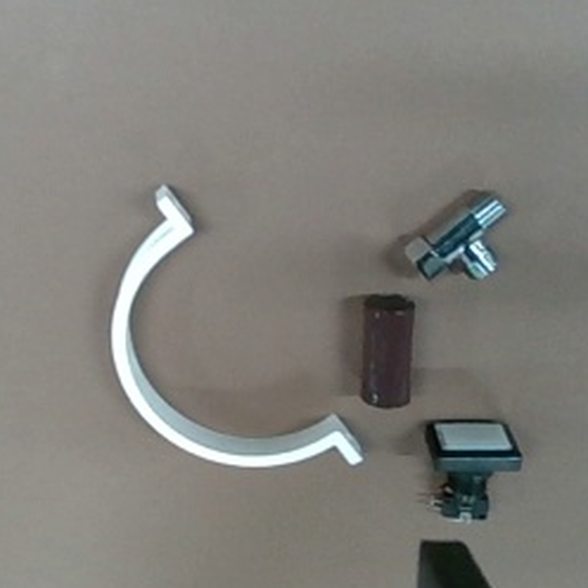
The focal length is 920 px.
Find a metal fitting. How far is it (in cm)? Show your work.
Location: (451, 247)
Opposite edges: (424, 276), (506, 215)
Apparent size = √((506 − 424)² + (276 − 215)²) = 102 px
Actual size ≈ 5.7 cm
Distance = focal length × actual size ÷ apparent size = 920 × 5.7 ÷ 102 = 51.4 cm
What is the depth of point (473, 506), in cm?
55.8
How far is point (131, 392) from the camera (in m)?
0.538
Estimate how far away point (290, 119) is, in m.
0.513
